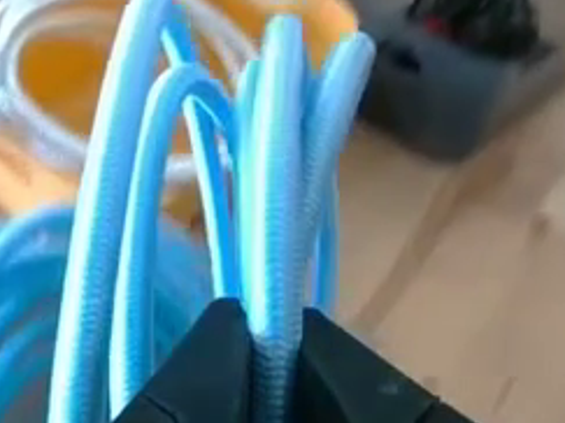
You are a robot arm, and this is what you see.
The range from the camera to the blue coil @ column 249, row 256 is 9.8 cm.
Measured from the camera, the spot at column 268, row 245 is 9.7 cm away.
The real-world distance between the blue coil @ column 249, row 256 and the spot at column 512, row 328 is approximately 32.4 cm.
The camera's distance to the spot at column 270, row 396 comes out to 9.1 cm.
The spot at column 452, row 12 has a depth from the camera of 52.5 cm.
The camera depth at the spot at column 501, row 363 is 37.9 cm.
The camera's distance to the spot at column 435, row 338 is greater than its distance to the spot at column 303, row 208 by 28.1 cm.
